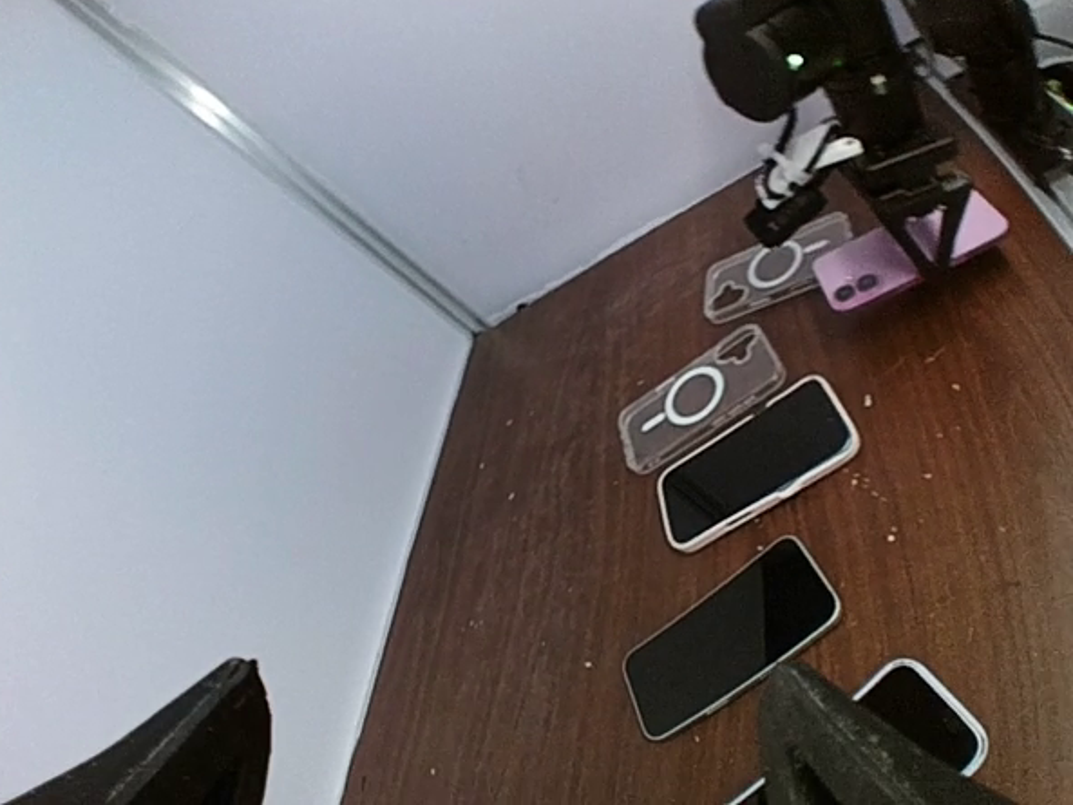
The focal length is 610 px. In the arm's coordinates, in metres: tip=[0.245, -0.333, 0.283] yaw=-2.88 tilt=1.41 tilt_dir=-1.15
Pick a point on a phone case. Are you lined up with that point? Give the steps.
Phone case: pixel (737, 375)
Where the gripper would land, going straight down: below the picture
Error right in the picture ≈ 0.004 m
Error up in the picture ≈ 0.336 m
Picture right, in the arm's axes = (cos(yaw), sin(yaw)) = (cos(-2.88), sin(-2.88)) = (-0.966, -0.259)
Picture up, in the arm's axes = (-sin(yaw), cos(yaw)) = (0.259, -0.966)
Move = error right · picture right + error up · picture up = 0.004 · (-0.966, -0.259) + 0.336 · (0.259, -0.966) = (0.083, -0.326) m
Target = tip + move = (0.245, -0.333) + (0.083, -0.326) = (0.328, -0.659) m
Length of the move = √(0.083² + (-0.326)²) = 0.336 m
Lined up (within 0.02 m)? 0.336 ≥ 0.02, so no
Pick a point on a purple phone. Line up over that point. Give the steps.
Purple phone: pixel (869, 270)
Where the gripper would land, going straight down: below the picture
Error right in the picture ≈ 0.134 m
Error up in the picture ≈ 0.302 m
Picture right, in the arm's axes = (cos(yaw), sin(yaw)) = (cos(-2.88), sin(-2.88)) = (-0.966, -0.259)
Picture up, in the arm's axes = (-sin(yaw), cos(yaw)) = (0.259, -0.966)
Move = error right · picture right + error up · picture up = 0.134 · (-0.966, -0.259) + 0.302 · (0.259, -0.966) = (-0.051, -0.326) m
Target = tip + move = (0.245, -0.333) + (-0.051, -0.326) = (0.194, -0.659) m
Length of the move = √((-0.051)² + (-0.326)²) = 0.330 m
Lined up to begin with (within 0.02 m)? 0.330 ≥ 0.02, so no
